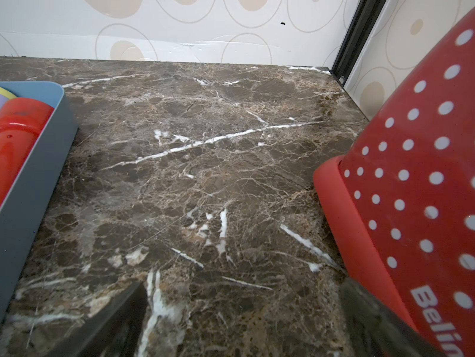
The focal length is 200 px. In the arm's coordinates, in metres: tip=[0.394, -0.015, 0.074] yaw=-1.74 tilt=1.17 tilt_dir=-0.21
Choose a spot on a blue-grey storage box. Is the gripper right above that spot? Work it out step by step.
Blue-grey storage box: at (13, 232)
Spot straight below the gripper: (236, 314)
Error right in the image ≈ -0.152 m
Error up in the image ≈ 0.036 m
Image right, in the arm's axes = (cos(yaw), sin(yaw)) = (cos(-1.74), sin(-1.74)) = (-0.168, -0.986)
Image up, in the arm's axes = (-sin(yaw), cos(yaw)) = (0.986, -0.168)
Move = error right × image right + error up × image up = -0.152 × (-0.168, -0.986) + 0.036 × (0.986, -0.168) = (0.061, 0.144) m
Target = tip + move = (0.394, -0.015) + (0.061, 0.144) = (0.455, 0.129) m
Length of the move = √(0.061² + 0.144²) = 0.156 m
Lined up (within 0.02 m)? 0.156 ≥ 0.02, so no
